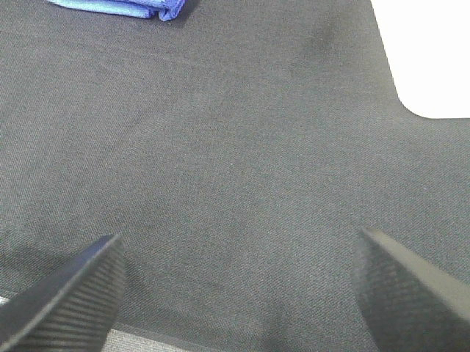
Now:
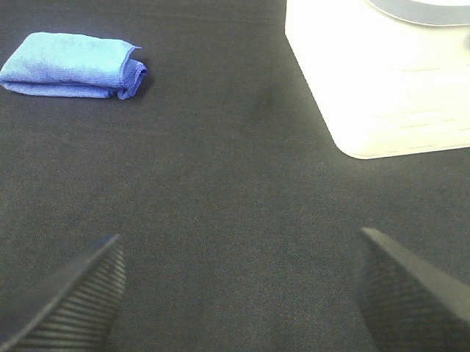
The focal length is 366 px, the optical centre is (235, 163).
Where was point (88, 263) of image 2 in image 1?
on the gripper
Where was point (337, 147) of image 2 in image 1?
[400, 100]
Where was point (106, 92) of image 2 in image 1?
[146, 11]
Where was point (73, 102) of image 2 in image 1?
[112, 19]
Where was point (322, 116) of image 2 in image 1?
[388, 61]
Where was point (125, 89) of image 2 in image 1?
[167, 10]
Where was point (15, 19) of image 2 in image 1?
out of view
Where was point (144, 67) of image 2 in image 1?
out of view
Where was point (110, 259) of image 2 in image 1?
on the gripper
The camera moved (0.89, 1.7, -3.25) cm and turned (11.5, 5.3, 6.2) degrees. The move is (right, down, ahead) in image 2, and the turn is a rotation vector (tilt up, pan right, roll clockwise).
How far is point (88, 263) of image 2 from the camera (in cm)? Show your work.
In image 1: it moves with the camera, so can't triangulate
Depth by eye ≈ 9.5 cm
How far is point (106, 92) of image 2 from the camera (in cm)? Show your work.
In image 1: (146, 11)
Lens distortion: small
Without the rotation = (146, 11) rotated by (-11.5, -5.3, -6.2) degrees = (104, 100)
Shift in y = 100 - 92 = 8 px, too small to triangulate
Depth by eye ≈ 49.7 cm
